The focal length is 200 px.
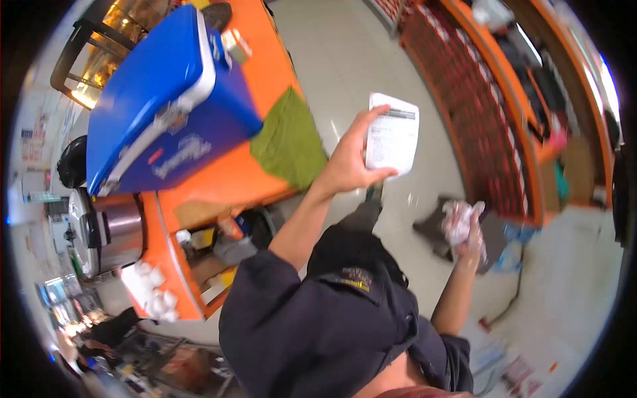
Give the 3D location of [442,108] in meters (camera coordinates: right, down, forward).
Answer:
(0.869, -0.638, 1.171)

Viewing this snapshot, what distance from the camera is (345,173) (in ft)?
0.941

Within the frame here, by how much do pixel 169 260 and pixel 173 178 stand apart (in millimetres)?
386

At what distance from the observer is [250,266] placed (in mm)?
336

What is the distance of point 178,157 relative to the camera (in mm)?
417

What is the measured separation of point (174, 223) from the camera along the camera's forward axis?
63.6 cm

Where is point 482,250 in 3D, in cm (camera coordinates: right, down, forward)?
(35.9, 11.8, 33.3)

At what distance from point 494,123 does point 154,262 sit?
1.835m

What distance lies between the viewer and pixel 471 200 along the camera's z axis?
44.10 inches

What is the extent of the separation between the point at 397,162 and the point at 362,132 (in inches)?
3.03

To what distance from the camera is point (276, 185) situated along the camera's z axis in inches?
23.28

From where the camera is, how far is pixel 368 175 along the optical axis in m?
0.294

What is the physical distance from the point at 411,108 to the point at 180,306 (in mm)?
1075

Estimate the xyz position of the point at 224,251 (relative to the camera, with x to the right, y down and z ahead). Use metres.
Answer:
(-0.504, 0.286, 0.954)

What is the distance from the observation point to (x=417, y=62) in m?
1.247

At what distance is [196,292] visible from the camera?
2.272ft
